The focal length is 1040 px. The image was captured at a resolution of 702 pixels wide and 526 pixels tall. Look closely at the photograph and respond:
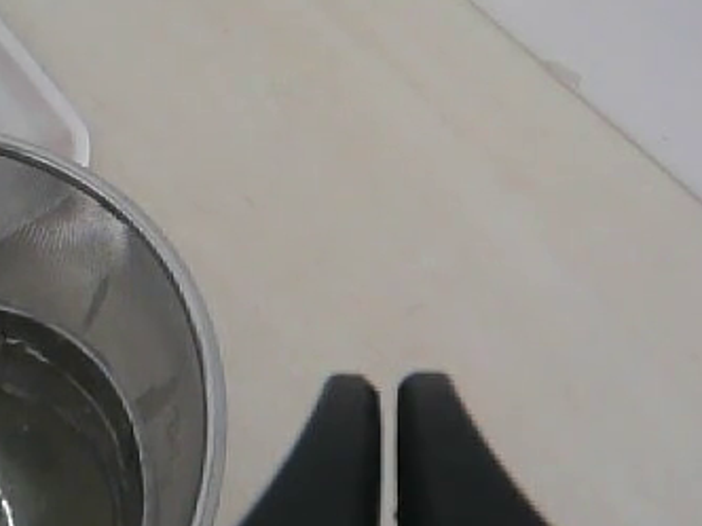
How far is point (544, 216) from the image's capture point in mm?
448

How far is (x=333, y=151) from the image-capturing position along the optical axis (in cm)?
45.4

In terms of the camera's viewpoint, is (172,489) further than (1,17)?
No

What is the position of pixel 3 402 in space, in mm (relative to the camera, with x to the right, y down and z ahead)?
(-115, 45, 358)

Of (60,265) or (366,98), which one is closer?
(60,265)

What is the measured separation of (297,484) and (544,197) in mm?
382

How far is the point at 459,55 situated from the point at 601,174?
0.088 meters

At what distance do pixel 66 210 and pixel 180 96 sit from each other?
12.5 cm

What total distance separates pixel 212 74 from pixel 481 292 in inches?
6.16

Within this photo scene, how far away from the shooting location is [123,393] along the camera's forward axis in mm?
344

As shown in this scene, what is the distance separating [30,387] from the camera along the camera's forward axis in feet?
1.174

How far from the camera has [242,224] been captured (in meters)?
0.434

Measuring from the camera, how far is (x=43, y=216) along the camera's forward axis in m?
0.354

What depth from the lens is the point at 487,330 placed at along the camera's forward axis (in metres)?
0.421

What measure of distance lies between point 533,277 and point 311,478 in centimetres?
35.7

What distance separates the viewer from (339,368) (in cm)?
40.7

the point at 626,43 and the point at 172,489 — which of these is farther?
the point at 626,43

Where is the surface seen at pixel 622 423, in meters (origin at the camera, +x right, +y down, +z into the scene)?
(0.105, 0.062, 0.407)

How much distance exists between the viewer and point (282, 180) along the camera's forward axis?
0.445 m

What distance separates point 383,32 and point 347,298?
0.141 metres

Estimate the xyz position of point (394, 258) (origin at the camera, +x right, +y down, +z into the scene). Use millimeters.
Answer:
(18, -2, 432)
